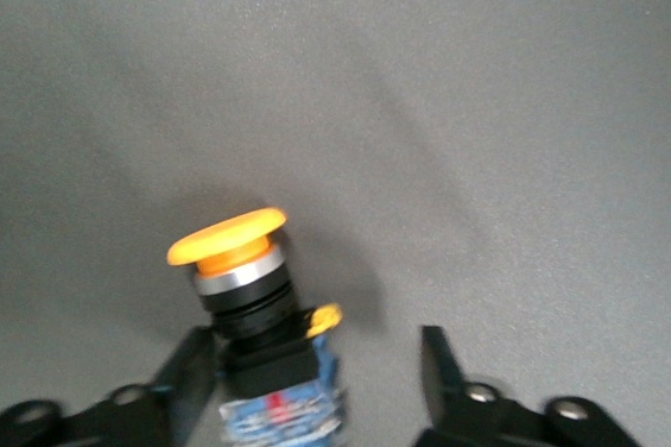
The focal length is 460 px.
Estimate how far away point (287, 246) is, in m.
0.17
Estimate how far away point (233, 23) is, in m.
0.17
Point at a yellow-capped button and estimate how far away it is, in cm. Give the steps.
Position in the image: (236, 240)
Edge pixels: (178, 264), (286, 221)
Span in the image = sqrt((286 - 178)**2 + (264 - 221)**2) = 116 px
Actual span ~ 3.7 cm
Distance = focal length * actual span / span in the image = 460 * 3.7 / 116 = 14.7 cm
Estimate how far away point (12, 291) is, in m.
0.16
